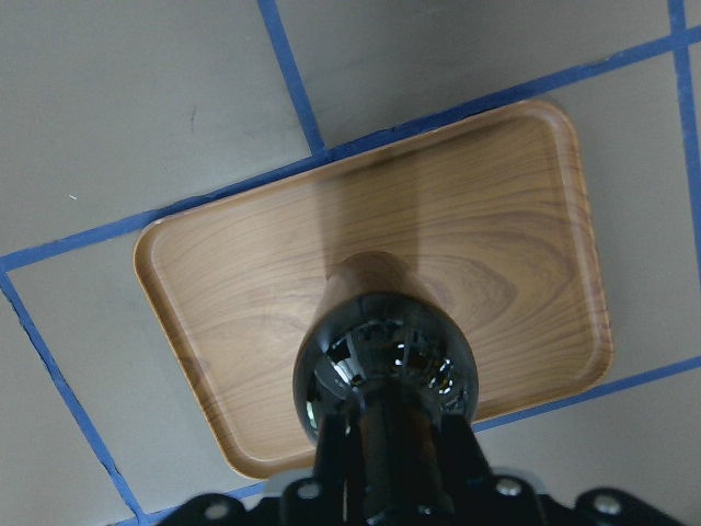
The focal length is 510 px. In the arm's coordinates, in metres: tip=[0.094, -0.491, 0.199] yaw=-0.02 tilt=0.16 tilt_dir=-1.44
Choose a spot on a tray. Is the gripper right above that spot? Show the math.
Tray: pixel (475, 199)
Going straight down, the gripper lands at: (365, 266)
Gap right in the picture ≈ 0.076 m
Gap up in the picture ≈ 0.046 m
Picture right, in the arm's axes = (cos(yaw), sin(yaw)) = (cos(-0.02), sin(-0.02)) = (1.000, -0.020)
Picture up, in the arm's axes = (-sin(yaw), cos(yaw)) = (0.020, 1.000)
Move = gap right · picture right + gap up · picture up = 0.076 · (1.000, -0.020) + 0.046 · (0.020, 1.000) = (0.077, 0.044) m
Target = tip + move = (0.094, -0.491) + (0.077, 0.044) = (0.171, -0.447) m
Distance to move = √(0.077² + 0.044²) = 0.089 m
Lined up (within 0.02 m)? 0.089 ≥ 0.02, so no
